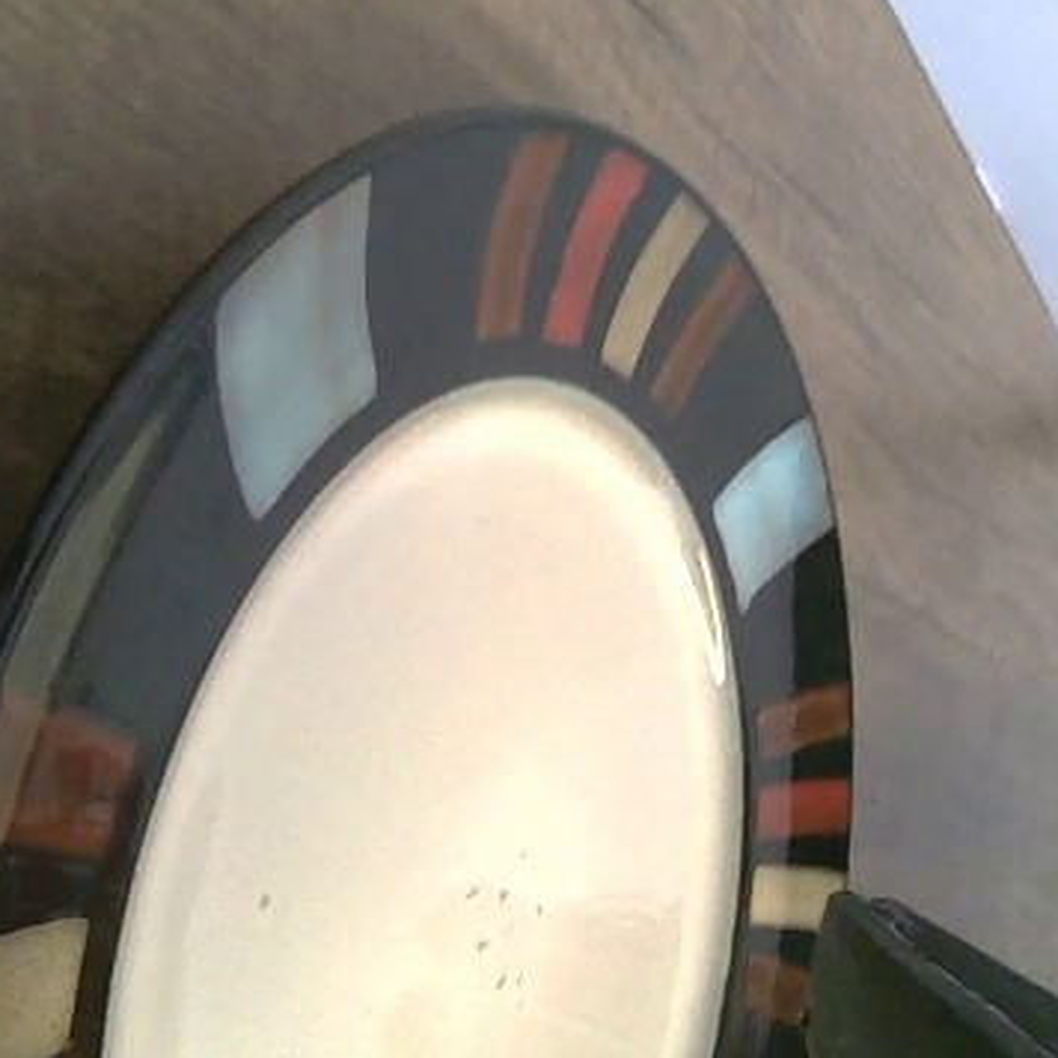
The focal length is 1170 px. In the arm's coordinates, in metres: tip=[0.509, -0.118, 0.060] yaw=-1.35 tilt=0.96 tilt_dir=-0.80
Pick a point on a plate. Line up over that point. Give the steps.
Plate: at (378, 857)
Spot straight below the gripper: (142, 907)
Error right in the picture ≈ 0.043 m
Error up in the picture ≈ -0.005 m (as if seen from straight overhead; perspective puts the point's pixel above the landing spot)
Picture right, in the arm's axes = (cos(yaw), sin(yaw)) = (cos(-1.35), sin(-1.35)) = (0.219, -0.976)
Picture up, in the arm's axes = (-sin(yaw), cos(yaw)) = (0.976, 0.219)
Move = error right × picture right + error up × picture up = 0.043 × (0.219, -0.976) + (-0.005) × (0.976, 0.219) = (0.005, -0.043) m
New position = tip + move = (0.509, -0.118) + (0.005, -0.043) = (0.514, -0.161) m
Distance to move = √(0.005² + (-0.043)²) = 0.043 m
Lined up before the move (within 0.02 m)? 0.043 ≥ 0.02, so no
